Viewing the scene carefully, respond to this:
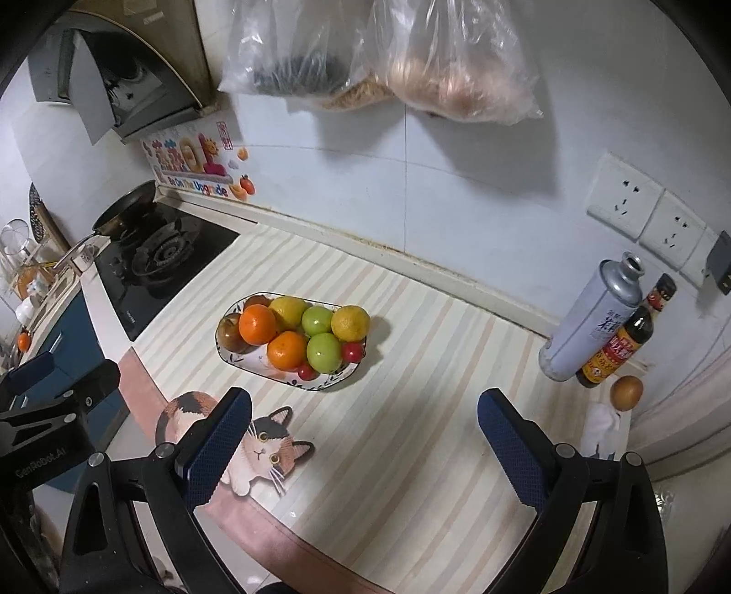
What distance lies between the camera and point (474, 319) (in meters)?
0.478

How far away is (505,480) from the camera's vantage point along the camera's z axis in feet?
1.023

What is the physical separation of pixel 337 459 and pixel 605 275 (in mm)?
430

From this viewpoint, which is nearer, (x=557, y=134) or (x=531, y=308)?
(x=557, y=134)

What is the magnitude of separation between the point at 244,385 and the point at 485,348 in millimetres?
409

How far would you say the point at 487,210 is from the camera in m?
0.359

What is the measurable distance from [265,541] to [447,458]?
288mm

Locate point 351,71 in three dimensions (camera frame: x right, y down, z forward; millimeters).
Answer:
(-14, -282, 244)

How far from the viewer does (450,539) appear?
0.272 metres

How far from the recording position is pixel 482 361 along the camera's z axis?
42.9 centimetres

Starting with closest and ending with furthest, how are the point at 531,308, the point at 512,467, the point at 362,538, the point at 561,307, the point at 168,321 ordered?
the point at 512,467
the point at 362,538
the point at 561,307
the point at 531,308
the point at 168,321

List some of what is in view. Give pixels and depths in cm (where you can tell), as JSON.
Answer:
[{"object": "sauce bottle", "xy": [626, 338]}, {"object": "spray can", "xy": [590, 320], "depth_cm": 28.1}, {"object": "patterned oval plate", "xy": [219, 344], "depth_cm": 45.3}]

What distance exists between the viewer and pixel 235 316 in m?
0.440

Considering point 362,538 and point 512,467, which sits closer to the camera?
point 512,467

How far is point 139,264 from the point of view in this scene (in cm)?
61.0

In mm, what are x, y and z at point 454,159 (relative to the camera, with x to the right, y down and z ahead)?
(122, -205, 329)

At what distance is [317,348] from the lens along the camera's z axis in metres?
0.404

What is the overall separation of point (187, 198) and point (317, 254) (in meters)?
0.693
